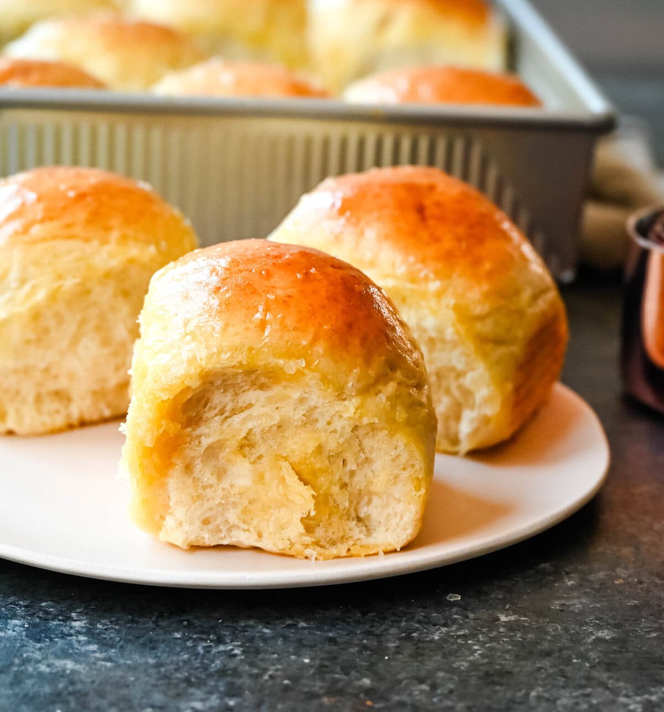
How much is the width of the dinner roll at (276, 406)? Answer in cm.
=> 6.9
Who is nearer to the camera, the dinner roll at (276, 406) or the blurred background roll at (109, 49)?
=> dinner roll
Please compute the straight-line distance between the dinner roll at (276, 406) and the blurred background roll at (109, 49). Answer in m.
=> 0.243
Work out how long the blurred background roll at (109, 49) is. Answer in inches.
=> 2.6
